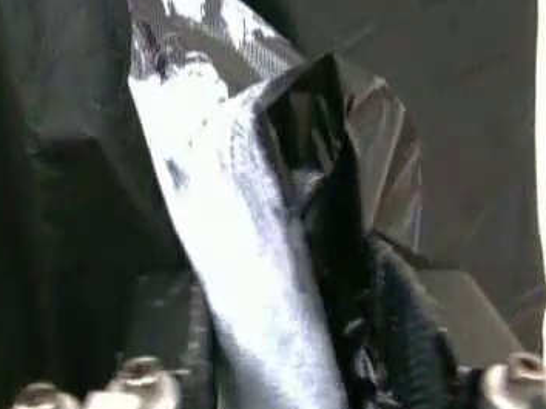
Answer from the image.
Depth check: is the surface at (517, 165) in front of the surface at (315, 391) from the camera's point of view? no
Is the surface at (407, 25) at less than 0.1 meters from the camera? no
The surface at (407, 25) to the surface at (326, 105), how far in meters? 0.081 meters
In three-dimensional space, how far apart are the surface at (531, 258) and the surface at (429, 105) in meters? I get 0.085 meters.
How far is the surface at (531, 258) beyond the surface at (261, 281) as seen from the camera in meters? 0.126 meters farther.
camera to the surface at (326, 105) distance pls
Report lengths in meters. 0.118 meters from the camera.
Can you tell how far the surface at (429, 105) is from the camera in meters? Somewhere near 0.195 meters.
